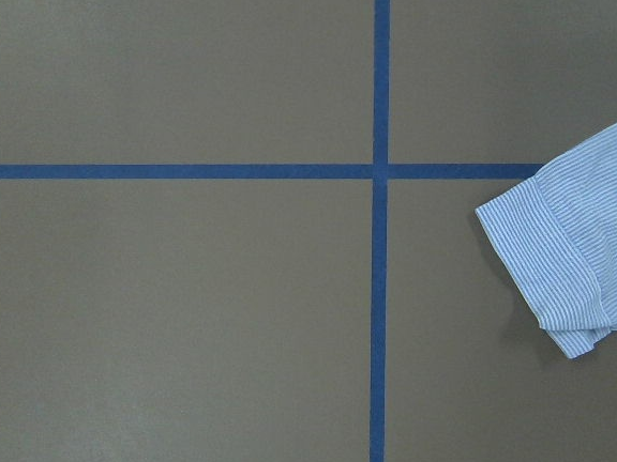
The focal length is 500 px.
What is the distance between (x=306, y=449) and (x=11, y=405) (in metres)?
0.216

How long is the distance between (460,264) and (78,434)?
29.4cm

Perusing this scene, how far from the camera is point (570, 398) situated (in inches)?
12.92

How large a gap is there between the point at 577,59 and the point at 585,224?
0.105 metres

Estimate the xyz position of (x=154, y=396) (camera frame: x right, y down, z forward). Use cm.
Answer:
(-10.8, 11.7, 35.0)

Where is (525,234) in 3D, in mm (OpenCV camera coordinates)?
(141, 2, 323)

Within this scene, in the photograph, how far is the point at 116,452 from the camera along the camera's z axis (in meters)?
0.354

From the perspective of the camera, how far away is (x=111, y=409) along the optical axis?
1.156 feet

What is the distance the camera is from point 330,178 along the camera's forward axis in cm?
33.3

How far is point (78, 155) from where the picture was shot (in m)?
0.346

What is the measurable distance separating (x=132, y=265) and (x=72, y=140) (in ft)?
0.315

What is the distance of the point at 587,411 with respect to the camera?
12.89 inches

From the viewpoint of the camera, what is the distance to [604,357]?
326 millimetres

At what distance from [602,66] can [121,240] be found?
0.337m

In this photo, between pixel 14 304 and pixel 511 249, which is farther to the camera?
pixel 14 304

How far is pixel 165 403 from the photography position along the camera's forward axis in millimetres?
349

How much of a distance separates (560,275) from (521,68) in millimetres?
135

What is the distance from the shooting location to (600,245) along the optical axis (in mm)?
314

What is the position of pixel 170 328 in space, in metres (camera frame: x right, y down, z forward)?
(-0.096, 0.068, 0.347)

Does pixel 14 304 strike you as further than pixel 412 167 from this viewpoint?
Yes
